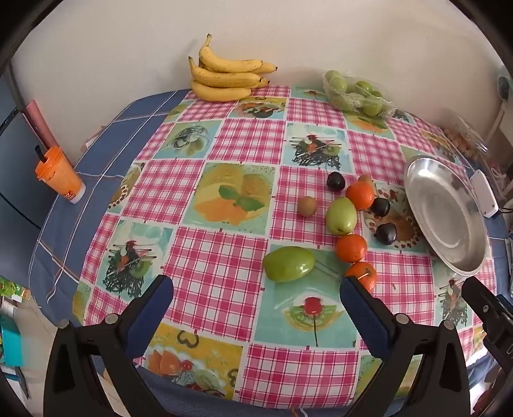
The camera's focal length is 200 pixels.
How far are the green fruit @ (285, 264) and the orange @ (351, 246) from each other?
=> My estimate is 3 in.
What's the overall length of the green fruit @ (285, 264)?
=> 2 in.
Is the green fruit @ (285, 264) more than 2 in wide, edge to edge?
=> no
